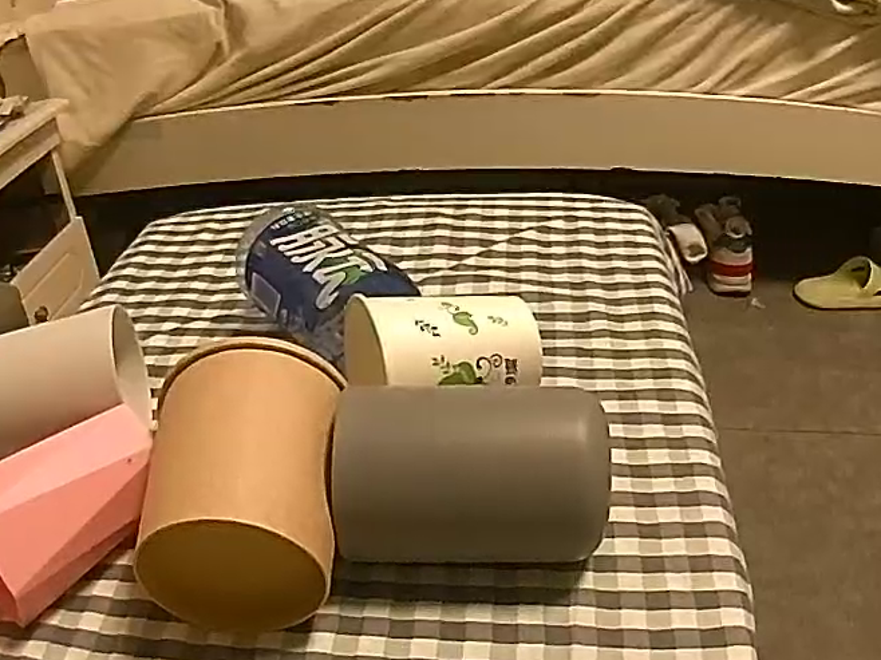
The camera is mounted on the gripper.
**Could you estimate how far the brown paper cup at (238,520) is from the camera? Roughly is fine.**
I'd estimate 0.27 m.

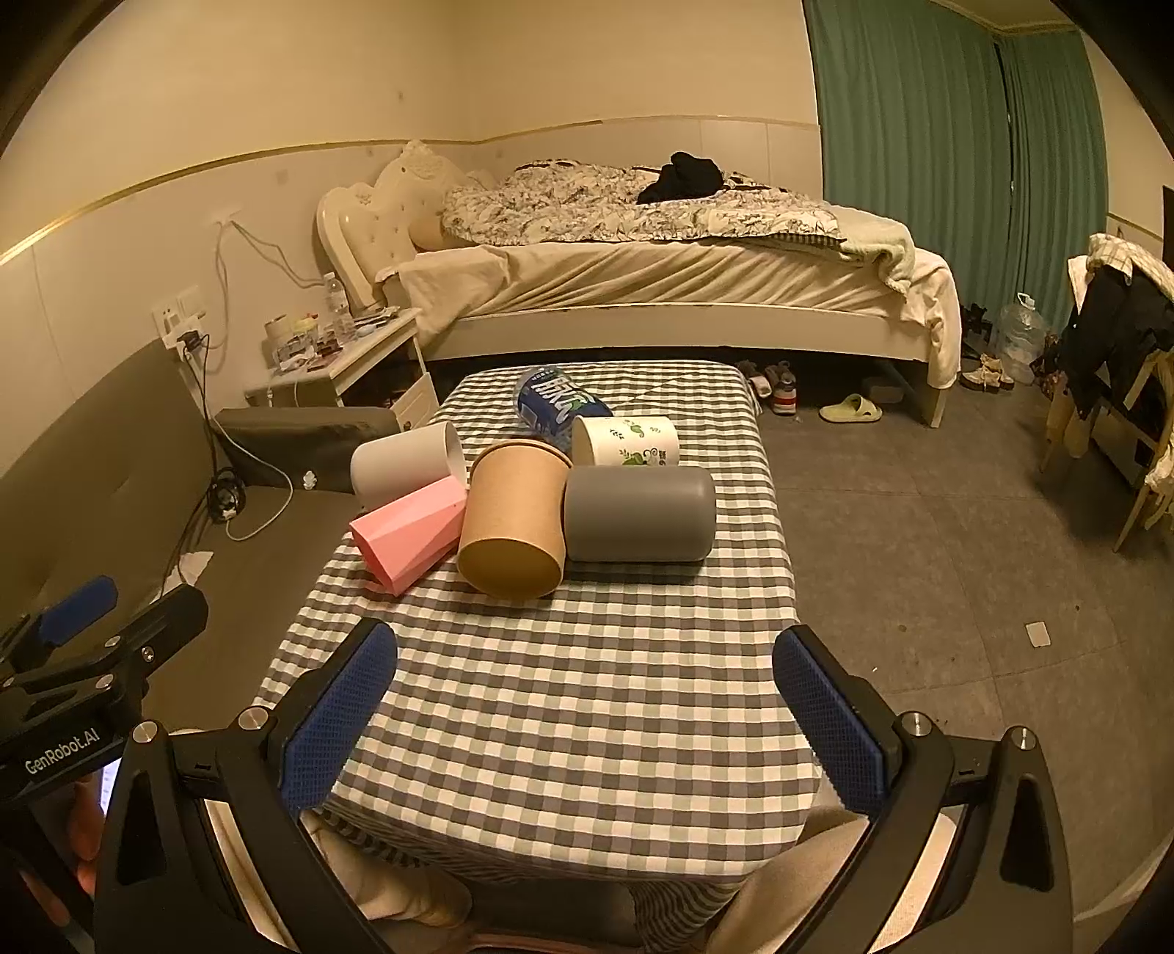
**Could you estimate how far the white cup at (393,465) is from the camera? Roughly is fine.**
I'd estimate 0.38 m.

